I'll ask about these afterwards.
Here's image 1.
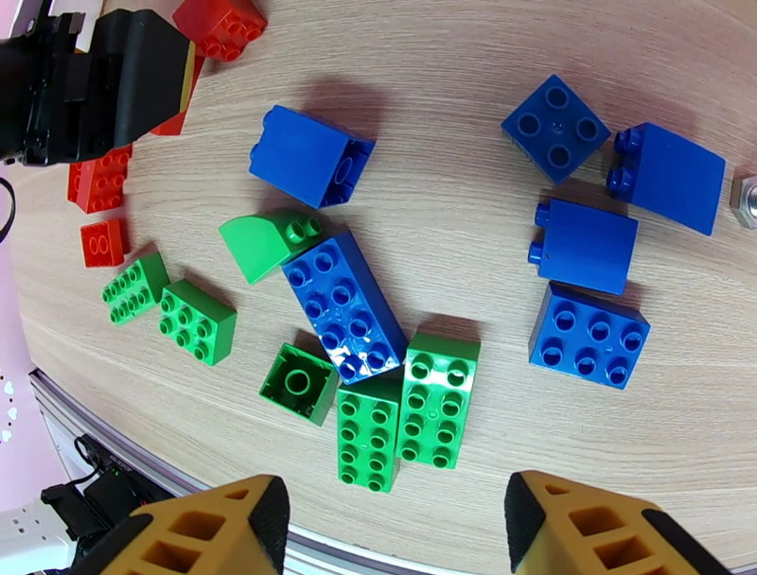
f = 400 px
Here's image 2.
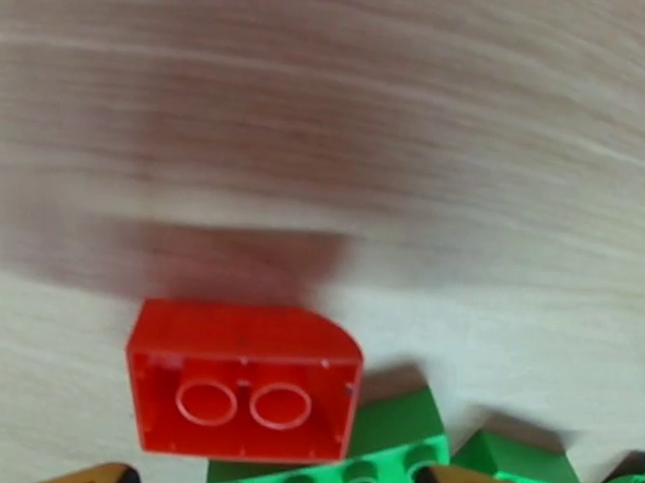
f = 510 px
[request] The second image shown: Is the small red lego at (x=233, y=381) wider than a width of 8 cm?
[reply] Nope
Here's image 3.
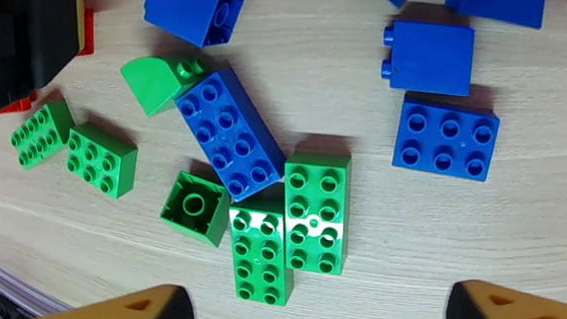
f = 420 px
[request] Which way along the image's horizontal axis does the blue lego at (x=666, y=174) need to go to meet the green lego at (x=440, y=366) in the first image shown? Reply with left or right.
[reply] left
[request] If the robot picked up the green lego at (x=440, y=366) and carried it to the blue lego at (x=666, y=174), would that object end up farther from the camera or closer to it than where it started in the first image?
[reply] closer
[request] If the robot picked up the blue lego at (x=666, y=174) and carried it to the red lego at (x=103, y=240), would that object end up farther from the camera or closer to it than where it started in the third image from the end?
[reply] farther
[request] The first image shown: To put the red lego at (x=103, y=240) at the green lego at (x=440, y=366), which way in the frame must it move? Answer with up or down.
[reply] down
